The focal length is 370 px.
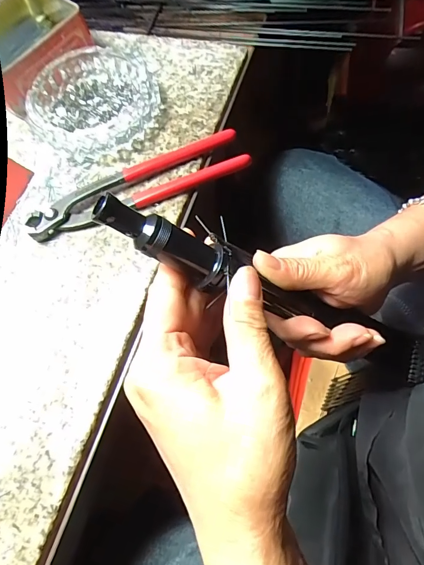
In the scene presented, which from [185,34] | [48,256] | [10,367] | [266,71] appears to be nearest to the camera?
[10,367]

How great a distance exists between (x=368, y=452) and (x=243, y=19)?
0.474m

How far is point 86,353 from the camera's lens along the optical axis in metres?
0.278

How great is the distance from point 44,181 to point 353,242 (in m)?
0.284

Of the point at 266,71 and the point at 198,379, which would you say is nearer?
the point at 198,379

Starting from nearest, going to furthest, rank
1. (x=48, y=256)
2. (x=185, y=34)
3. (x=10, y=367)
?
(x=10, y=367)
(x=48, y=256)
(x=185, y=34)

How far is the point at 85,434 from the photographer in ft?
0.834

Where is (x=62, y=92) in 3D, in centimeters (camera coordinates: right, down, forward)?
(-15.1, -19.2, 37.6)

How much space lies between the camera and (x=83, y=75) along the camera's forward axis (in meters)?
0.383

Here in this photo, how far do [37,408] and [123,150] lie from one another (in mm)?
236

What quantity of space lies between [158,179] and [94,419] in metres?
0.208

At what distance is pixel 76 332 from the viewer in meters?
0.286

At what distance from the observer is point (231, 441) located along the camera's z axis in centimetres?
14.1

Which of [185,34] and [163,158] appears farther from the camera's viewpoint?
[185,34]

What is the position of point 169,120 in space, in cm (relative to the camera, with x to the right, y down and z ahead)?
(-4.2, -15.9, 36.4)

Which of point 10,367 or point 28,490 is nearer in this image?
point 28,490

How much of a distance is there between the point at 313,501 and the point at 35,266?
343 mm

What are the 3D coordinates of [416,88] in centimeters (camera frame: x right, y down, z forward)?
(69.7, -66.2, 125.9)

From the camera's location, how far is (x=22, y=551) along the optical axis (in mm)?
230

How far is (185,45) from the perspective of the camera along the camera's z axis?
15.91 inches

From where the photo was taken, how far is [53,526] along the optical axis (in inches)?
9.25

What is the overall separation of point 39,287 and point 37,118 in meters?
0.172

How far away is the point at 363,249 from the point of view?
9.01 inches
